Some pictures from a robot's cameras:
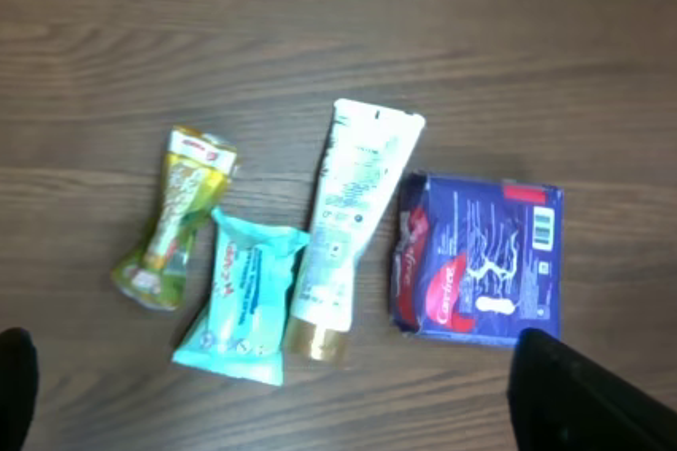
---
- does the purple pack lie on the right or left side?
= right
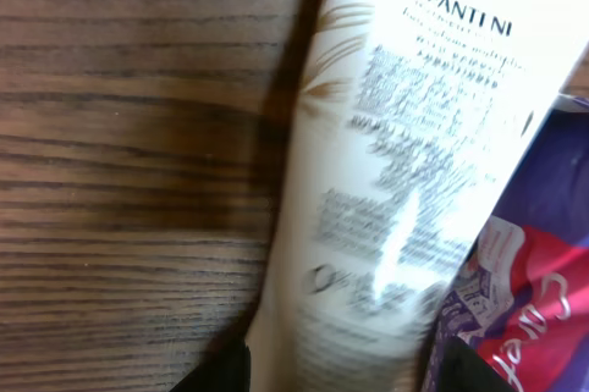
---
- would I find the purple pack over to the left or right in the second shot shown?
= right
